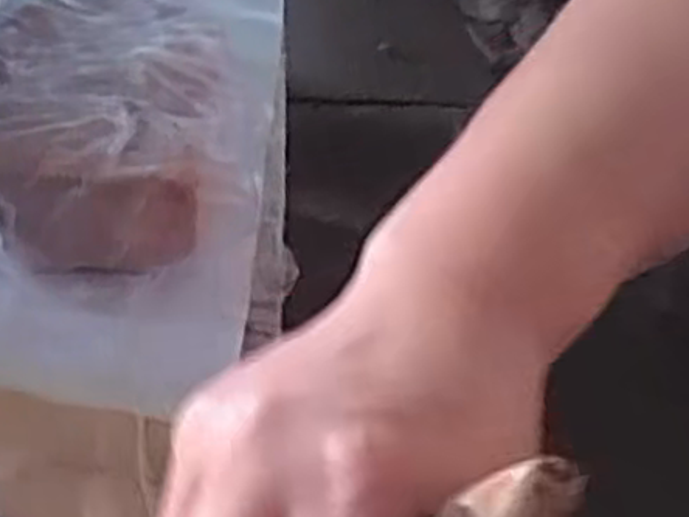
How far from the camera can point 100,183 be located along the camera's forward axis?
0.418 metres

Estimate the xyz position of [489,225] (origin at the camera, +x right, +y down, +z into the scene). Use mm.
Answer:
(38, -10, 317)

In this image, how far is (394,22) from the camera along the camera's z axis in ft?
6.430

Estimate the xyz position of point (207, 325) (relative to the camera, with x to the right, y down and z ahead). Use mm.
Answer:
(-57, 27, 449)

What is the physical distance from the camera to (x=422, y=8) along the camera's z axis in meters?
1.998

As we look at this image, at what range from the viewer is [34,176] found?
41.4 centimetres

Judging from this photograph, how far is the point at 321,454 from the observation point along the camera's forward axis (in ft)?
0.778

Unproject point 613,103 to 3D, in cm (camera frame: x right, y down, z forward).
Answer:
(8.0, -4.9, 35.9)

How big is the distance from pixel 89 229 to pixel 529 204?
185 millimetres

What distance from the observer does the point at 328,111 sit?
173.3 centimetres

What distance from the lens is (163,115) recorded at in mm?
447

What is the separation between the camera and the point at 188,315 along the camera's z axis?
450 mm

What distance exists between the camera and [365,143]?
1.607 m
